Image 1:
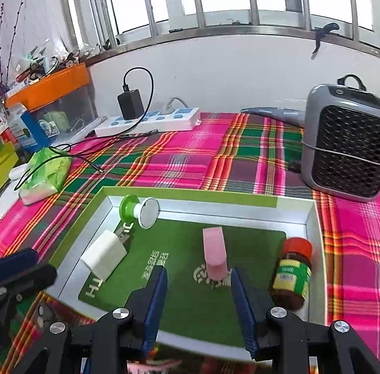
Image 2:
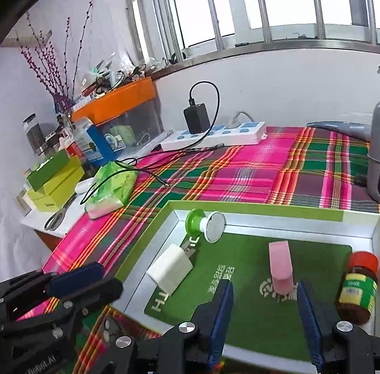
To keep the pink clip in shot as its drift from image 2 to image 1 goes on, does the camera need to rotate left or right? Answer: left
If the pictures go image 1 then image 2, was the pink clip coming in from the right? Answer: no
